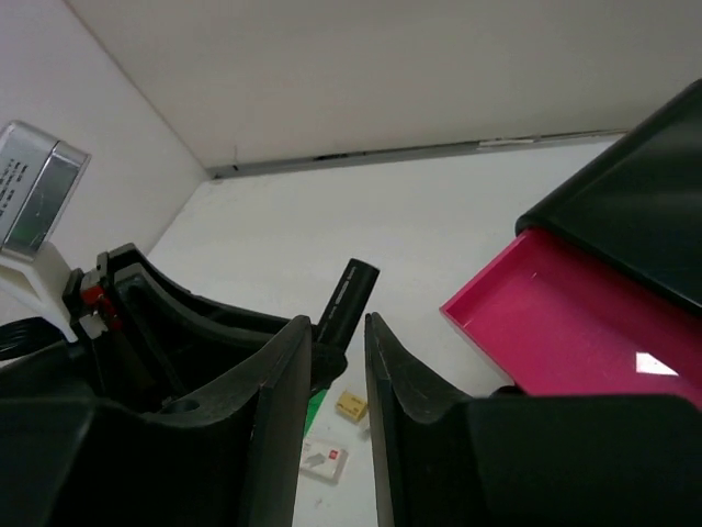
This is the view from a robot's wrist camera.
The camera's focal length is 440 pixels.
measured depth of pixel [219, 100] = 791 mm.
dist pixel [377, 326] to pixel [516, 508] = 102 mm.
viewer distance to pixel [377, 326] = 130 mm.
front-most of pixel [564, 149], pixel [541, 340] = Pixel [541, 340].
